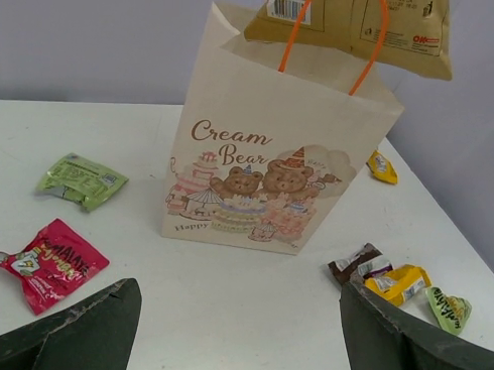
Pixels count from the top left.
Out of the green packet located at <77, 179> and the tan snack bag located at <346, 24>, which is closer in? I'd say the tan snack bag.
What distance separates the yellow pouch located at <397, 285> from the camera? That's 61.1 centimeters.
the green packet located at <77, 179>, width It measures about 8.9 centimeters.
